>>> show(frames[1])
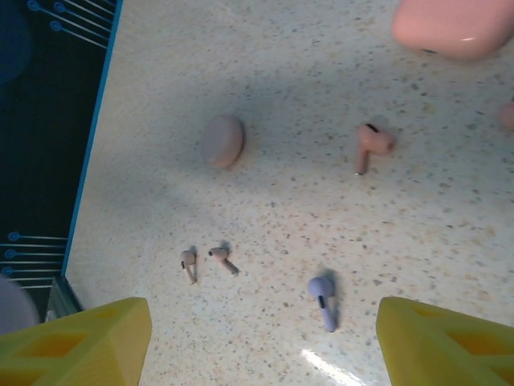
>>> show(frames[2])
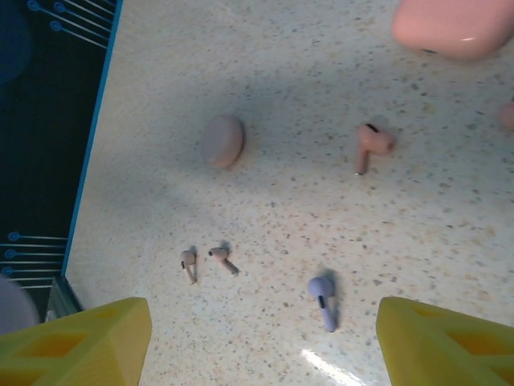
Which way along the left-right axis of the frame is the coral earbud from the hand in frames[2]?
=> Right
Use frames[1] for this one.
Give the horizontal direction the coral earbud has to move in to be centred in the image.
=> Left
